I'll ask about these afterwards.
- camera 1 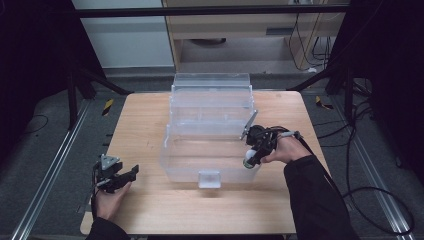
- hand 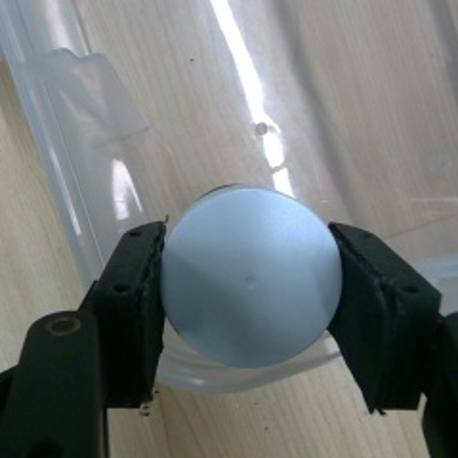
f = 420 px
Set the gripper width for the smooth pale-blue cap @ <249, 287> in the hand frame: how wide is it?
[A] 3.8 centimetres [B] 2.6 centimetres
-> A
